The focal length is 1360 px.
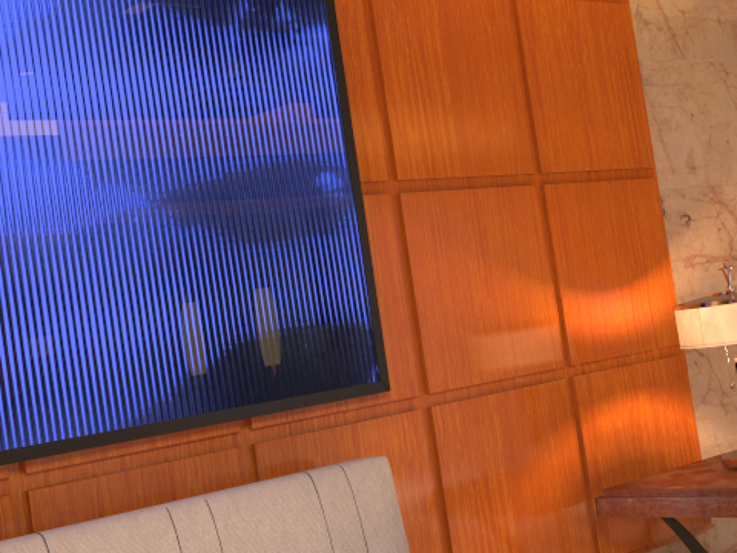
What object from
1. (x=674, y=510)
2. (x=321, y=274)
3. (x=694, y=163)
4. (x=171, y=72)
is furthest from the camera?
(x=694, y=163)

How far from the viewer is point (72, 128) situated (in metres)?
4.17

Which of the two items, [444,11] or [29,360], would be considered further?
[444,11]

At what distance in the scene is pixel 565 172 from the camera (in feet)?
18.7

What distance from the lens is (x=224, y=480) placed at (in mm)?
4420

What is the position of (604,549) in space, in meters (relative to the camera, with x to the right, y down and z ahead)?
(0.96, 1.11, 5.54)

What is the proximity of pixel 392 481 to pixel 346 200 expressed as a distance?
1004 millimetres

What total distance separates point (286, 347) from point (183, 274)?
1.50 feet

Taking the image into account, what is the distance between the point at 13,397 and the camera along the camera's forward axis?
3940 mm

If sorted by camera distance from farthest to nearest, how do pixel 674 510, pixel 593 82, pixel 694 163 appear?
pixel 694 163
pixel 593 82
pixel 674 510

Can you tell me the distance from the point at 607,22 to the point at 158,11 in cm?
235

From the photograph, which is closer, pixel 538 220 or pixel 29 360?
pixel 29 360

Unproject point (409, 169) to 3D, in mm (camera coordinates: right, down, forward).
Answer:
(154, -402, 5103)

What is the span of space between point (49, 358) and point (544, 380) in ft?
7.16

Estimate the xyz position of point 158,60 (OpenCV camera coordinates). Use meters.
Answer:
(-0.67, -0.69, 4.39)

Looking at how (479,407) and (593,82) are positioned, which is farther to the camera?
(593,82)

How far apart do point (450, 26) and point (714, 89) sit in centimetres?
180

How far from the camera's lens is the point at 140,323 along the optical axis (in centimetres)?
423

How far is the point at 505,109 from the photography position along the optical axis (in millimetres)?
5485

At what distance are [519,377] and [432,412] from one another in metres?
0.51

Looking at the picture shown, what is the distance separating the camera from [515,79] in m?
5.54

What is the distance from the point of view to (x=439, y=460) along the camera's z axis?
5.02 meters

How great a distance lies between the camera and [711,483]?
5042mm
